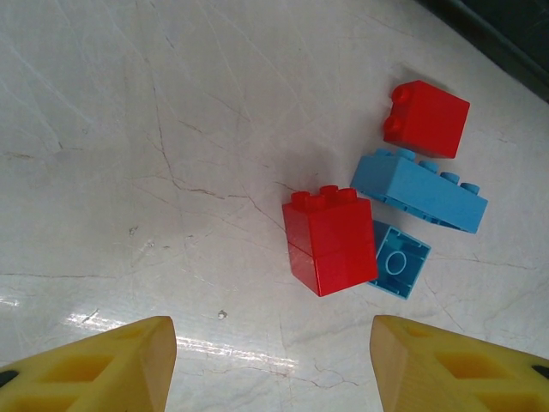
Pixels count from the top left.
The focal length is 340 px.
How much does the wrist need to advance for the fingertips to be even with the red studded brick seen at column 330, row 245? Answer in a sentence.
The fingertips would come level with the red studded brick seen at column 330, row 245 after a forward move of 5.7 cm.
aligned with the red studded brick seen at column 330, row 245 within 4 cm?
Yes.
